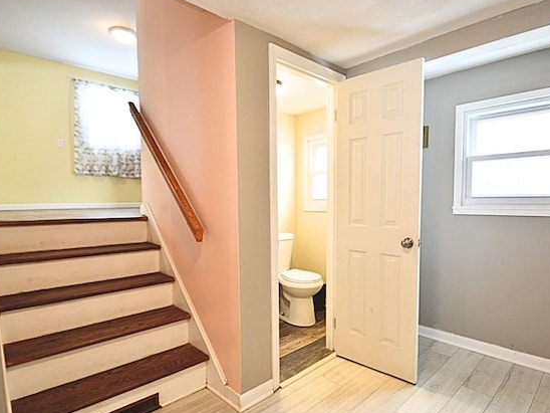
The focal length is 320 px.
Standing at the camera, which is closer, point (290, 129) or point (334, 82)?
point (334, 82)

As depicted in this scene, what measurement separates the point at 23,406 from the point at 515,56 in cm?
353

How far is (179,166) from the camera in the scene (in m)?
2.24

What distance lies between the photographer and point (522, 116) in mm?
2283

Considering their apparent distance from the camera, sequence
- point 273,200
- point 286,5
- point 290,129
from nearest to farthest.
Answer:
point 286,5 → point 273,200 → point 290,129

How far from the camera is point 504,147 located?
2362 millimetres

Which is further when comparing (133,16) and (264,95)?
(133,16)

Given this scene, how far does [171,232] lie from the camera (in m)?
2.39

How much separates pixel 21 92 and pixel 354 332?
4.70 meters

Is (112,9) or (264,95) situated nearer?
(264,95)

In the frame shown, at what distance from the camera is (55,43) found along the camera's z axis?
373 cm

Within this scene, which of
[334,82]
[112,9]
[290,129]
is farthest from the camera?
[290,129]

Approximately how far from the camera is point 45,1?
9.29 feet

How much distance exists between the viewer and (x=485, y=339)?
2401 mm

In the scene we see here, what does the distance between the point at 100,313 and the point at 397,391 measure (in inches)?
74.4

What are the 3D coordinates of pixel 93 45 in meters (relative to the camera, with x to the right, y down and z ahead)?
(-2.10, -1.85, 3.79)

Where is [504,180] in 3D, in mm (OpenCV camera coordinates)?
(1665, -187, 2342)

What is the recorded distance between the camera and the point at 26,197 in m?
4.10

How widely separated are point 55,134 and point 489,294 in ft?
16.8

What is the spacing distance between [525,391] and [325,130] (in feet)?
9.31

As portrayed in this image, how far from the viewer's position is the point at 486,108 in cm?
238

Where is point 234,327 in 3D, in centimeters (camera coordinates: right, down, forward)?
(-24, 70, 184)

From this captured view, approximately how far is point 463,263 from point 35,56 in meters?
5.29
